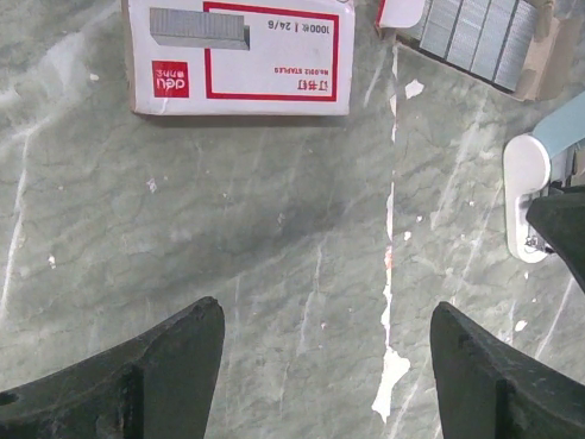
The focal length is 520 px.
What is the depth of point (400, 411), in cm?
25.0
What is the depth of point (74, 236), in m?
0.16
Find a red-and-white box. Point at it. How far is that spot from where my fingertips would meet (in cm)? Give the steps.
Where the fingertips would meet: at (324, 308), depth ~ 14.9 cm
Red-and-white box: at (237, 49), depth ~ 15.3 cm
Forward = object depth - fingertip depth = 15.3 - 14.9 = 0.4 cm
Right of the fingertips ~ -2.6 cm
Down from the fingertips ~ -7.7 cm
Distance = sqrt(forward**2 + right**2 + down**2) = sqrt(0.4**2 + (-2.6)**2 + (-7.7)**2) = 8.1 cm
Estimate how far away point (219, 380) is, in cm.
19.9
